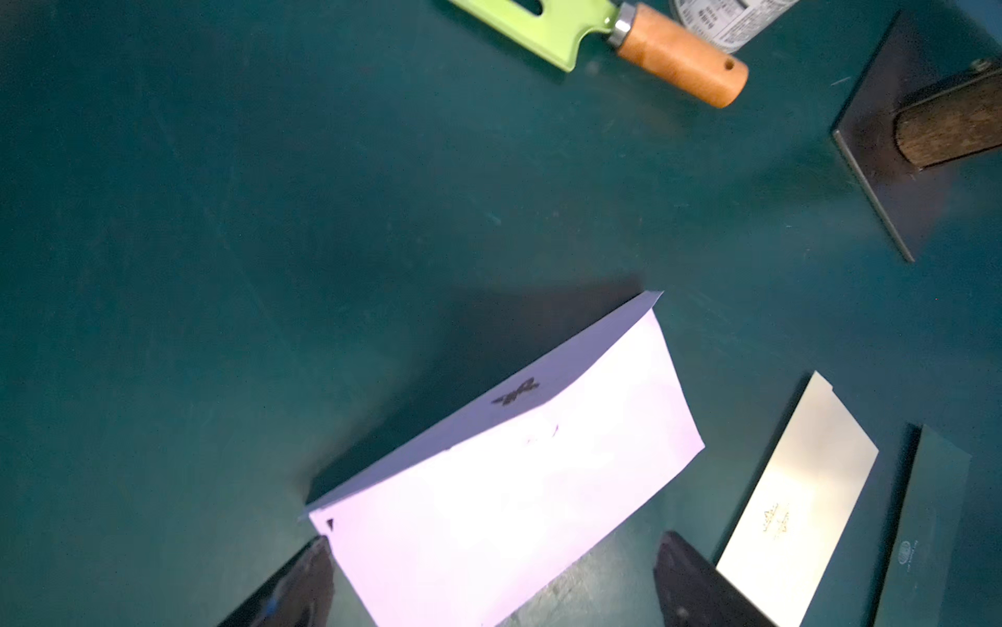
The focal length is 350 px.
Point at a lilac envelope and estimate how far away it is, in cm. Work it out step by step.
Location: (504, 489)
Opposite edges: (357, 593), (680, 387)
Size in pixels = √((680 − 357)² + (593 − 387)²) = 383 px
True size ≈ 21.8 cm
Depth = focal length × true size / size in pixels = 350 × 21.8 / 383 = 19.9 cm
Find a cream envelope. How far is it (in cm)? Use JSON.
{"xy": [797, 489], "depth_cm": 27.2}
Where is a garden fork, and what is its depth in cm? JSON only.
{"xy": [677, 59], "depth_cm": 19.5}
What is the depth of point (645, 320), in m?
0.221
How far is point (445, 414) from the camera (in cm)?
18.5
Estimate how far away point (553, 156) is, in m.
0.200
